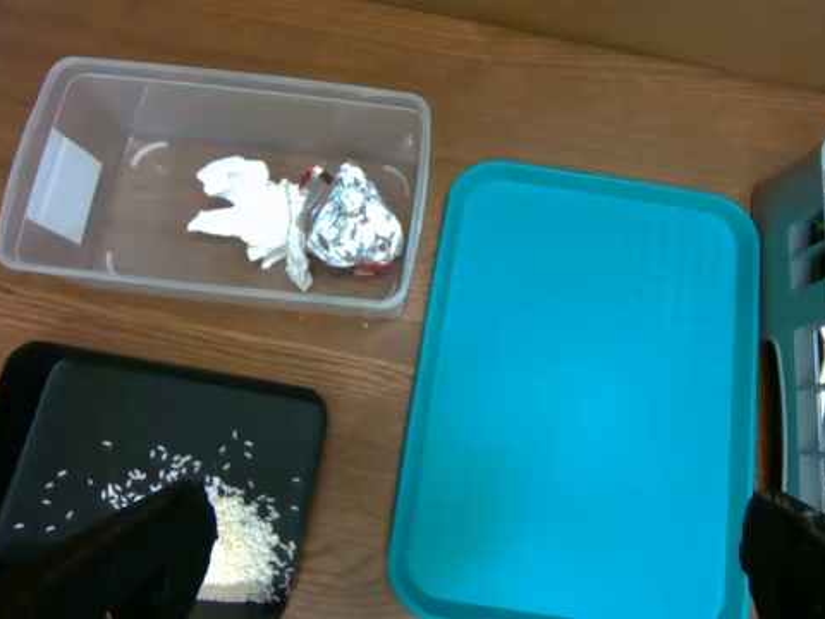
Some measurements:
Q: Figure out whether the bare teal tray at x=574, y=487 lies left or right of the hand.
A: Easy: right.
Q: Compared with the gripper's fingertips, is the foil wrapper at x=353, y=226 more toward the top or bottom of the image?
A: The foil wrapper at x=353, y=226 is nearer the top of the image than the gripper's fingertips.
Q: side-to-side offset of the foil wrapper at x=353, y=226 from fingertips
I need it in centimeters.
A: I'd say 11.2 centimeters left.
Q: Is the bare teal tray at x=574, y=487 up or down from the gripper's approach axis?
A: It's down.
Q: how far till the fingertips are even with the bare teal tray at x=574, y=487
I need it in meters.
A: 0.301 meters forward.
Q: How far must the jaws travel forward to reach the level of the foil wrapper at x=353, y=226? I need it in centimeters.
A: About 40.2 centimeters.
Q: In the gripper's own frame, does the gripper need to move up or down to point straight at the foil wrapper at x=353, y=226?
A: Go down.
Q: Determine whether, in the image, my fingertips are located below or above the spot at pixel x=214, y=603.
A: In the image, the fingertips are above the spot at pixel x=214, y=603.
